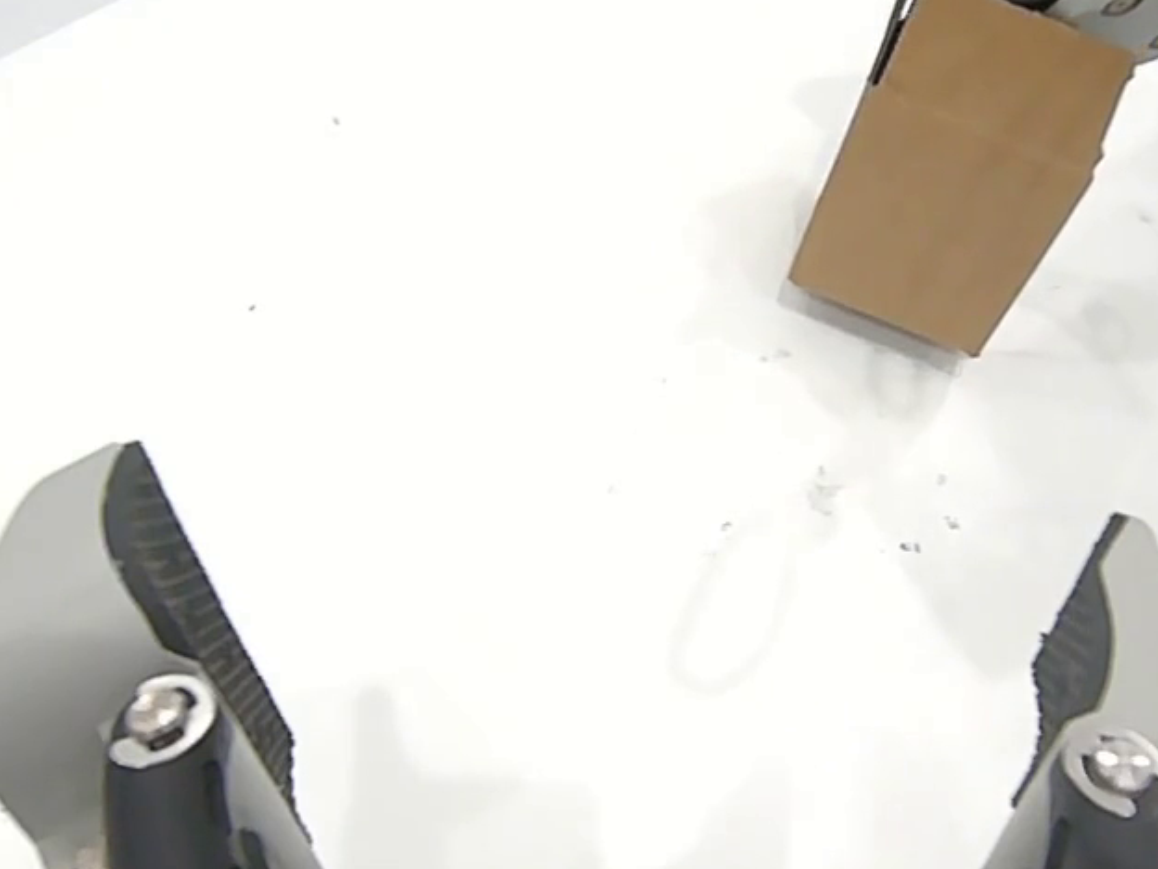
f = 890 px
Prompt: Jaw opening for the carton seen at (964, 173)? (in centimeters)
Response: 7.9 cm

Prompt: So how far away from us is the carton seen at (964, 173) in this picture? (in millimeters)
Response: 292 mm

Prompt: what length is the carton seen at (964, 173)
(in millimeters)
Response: 114 mm

